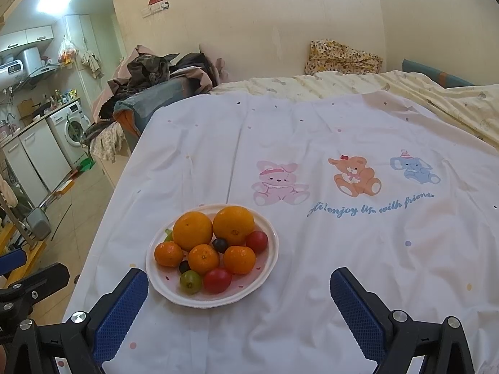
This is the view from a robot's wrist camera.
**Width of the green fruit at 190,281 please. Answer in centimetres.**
I'd estimate 3.0 centimetres.

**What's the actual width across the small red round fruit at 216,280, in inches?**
Best guess: 1.5 inches.

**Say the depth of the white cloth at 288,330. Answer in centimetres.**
Roughly 22.2 centimetres from the viewpoint.

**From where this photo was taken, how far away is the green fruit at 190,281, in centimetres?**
About 26.9 centimetres.

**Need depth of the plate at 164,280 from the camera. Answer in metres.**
Its depth is about 0.290 metres.

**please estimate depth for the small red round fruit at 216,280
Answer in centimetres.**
Roughly 27.2 centimetres from the viewpoint.

